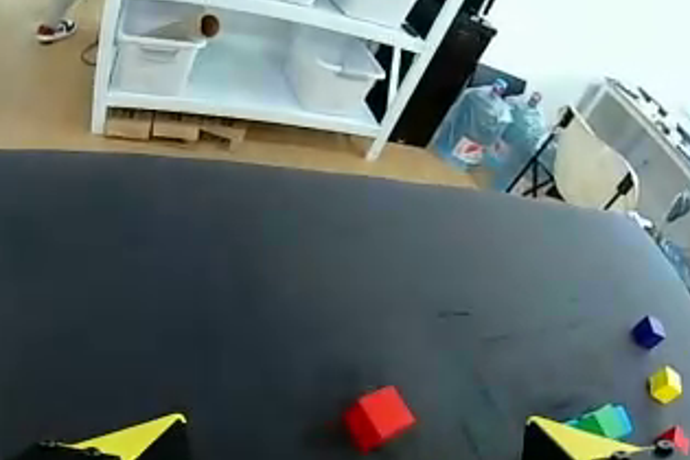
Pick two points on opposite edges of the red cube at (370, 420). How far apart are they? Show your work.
Actual span ≈ 4.0 cm
Edges: (351, 433), (403, 401)
Apparent span = √((403 − 351)² + (433 − 401)²) = 61 px
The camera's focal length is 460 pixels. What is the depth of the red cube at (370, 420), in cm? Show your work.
Depth = focal length × actual span ÷ apparent span = 460 × 4.0 ÷ 61 = 30.2 cm
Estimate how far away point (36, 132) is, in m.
1.26
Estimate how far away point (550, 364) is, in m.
0.42
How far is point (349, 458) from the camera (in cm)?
28.1
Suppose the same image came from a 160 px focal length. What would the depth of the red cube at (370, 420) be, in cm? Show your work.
Depth = focal length × actual span ÷ apparent span = 160 × 4.0 ÷ 61 = 10.5 cm
